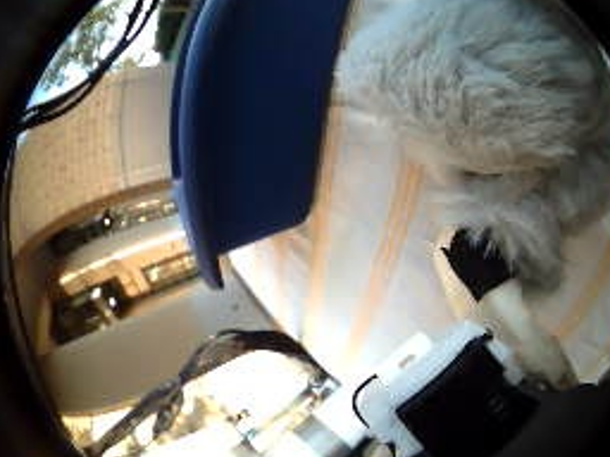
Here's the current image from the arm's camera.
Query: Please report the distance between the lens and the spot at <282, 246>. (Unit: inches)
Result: Its depth is about 8.8 inches.
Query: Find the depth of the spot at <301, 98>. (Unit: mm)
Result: Looks like 99 millimeters.
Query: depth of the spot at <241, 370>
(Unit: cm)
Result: 237.2 centimeters from the camera.
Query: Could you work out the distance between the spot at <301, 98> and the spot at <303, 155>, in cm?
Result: Best guess: 3.9 centimeters.
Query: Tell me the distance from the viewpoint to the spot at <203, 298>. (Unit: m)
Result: Looks like 3.766 meters.
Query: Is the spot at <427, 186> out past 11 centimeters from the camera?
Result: no
